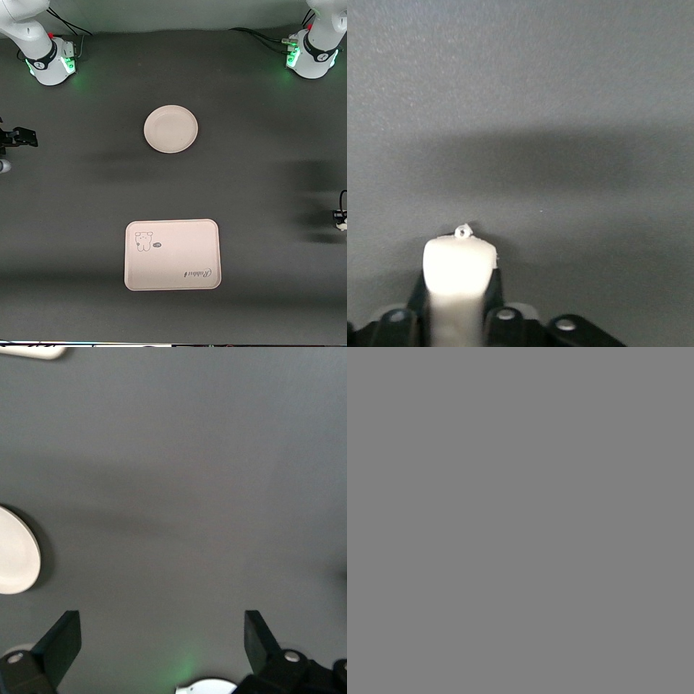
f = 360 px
(1) camera to the bun near (456, 270) distance pls
Answer in centimetres.
Solution: 13.9 cm
(2) How far away does point (632, 220) sit from the point where this was shot? Answer in centimetres.
Solution: 17.4 cm
(3) Camera distance of point (670, 210)? Answer in centimetres.
Solution: 17.5 cm
